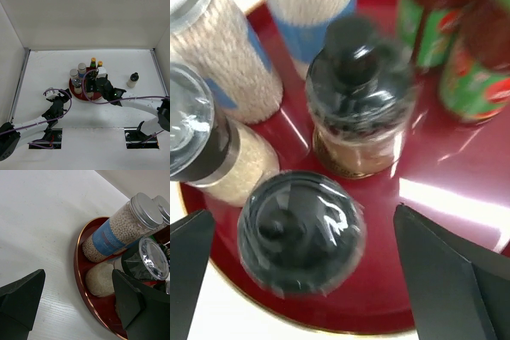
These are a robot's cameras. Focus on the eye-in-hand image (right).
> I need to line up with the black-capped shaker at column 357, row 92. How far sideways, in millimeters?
Right: 27 millimeters.
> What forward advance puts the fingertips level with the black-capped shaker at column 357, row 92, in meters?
0.06 meters.
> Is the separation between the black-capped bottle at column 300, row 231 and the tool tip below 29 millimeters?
Yes.
